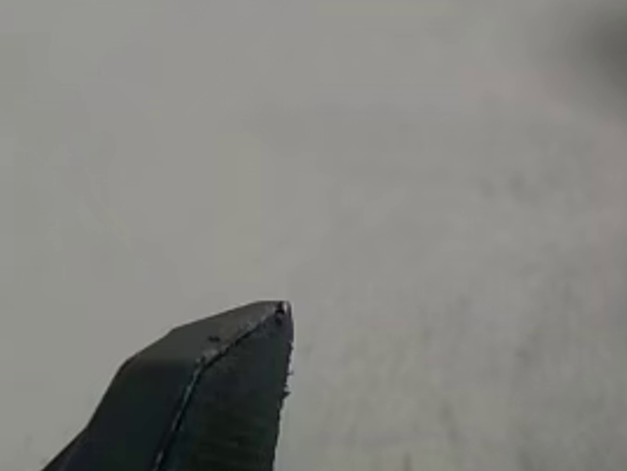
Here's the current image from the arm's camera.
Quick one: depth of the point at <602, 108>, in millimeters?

239 mm

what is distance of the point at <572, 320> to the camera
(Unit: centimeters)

19.2 cm

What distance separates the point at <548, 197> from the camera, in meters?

0.218 m

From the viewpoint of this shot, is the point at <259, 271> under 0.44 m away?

Yes

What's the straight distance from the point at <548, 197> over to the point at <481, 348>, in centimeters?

4.9 cm

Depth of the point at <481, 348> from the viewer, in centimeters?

19.0 cm

